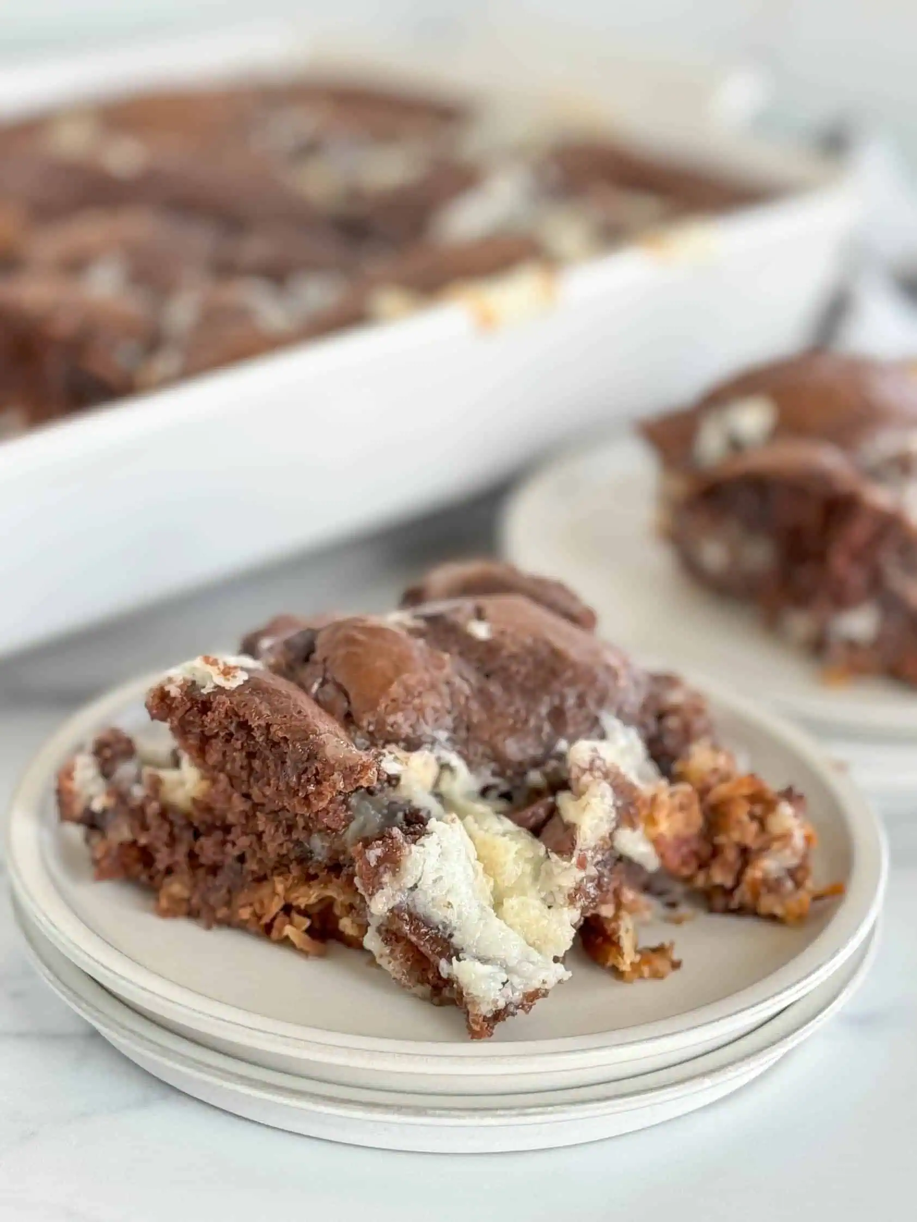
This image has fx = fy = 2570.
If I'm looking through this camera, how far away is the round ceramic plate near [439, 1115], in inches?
17.9 in or so.
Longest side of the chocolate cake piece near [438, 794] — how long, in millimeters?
It measures roughly 143 mm.
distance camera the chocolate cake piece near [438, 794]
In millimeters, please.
490 mm or so.
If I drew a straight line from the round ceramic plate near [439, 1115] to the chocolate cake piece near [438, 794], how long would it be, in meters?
It comes to 0.064 m.
